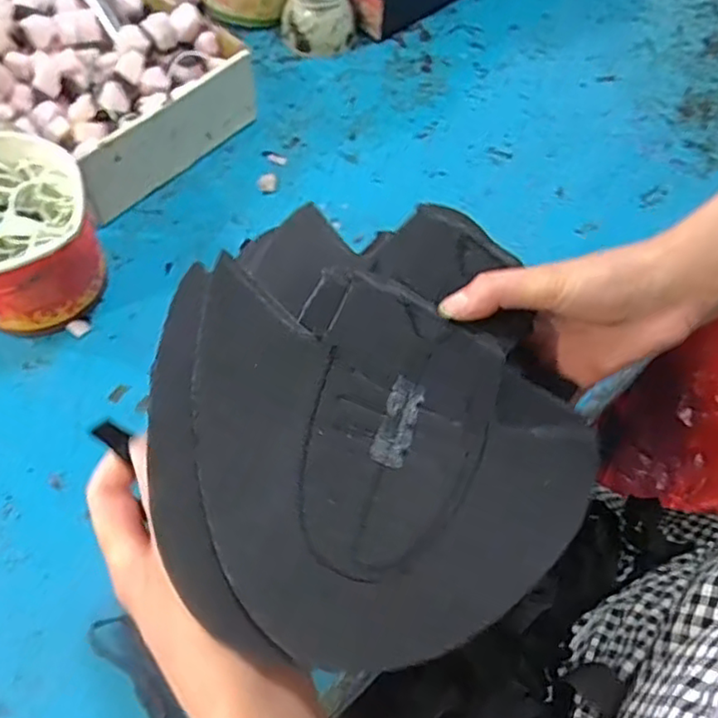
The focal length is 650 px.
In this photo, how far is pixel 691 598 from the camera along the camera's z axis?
0.287 meters

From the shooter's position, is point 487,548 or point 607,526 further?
point 607,526

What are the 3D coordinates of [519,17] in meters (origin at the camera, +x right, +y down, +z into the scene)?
(0.165, -0.344, 0.695)

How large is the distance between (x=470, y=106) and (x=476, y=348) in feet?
1.191

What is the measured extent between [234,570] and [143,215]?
0.370 m

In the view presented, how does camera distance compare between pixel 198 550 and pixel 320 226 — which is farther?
pixel 320 226

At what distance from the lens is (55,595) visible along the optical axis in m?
0.369

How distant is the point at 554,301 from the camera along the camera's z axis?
33.2 cm

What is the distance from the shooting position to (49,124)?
0.532 meters

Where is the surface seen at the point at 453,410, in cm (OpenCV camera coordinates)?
(4.5, 2.6, 30.6)

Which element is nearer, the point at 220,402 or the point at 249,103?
the point at 220,402

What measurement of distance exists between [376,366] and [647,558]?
1.099 ft

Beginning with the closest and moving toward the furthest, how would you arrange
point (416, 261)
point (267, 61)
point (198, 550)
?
1. point (198, 550)
2. point (416, 261)
3. point (267, 61)

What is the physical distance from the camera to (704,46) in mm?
687

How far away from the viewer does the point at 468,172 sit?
569mm

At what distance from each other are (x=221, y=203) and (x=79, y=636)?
0.341 metres

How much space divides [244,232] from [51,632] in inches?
12.37

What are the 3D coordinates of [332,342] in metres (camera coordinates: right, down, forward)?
(-0.012, -0.006, 0.301)

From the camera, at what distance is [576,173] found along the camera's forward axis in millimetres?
569

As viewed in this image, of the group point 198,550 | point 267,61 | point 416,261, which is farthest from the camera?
point 267,61

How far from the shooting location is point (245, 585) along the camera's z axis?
242mm

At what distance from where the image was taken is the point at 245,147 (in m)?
0.579

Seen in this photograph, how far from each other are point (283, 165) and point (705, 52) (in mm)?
456
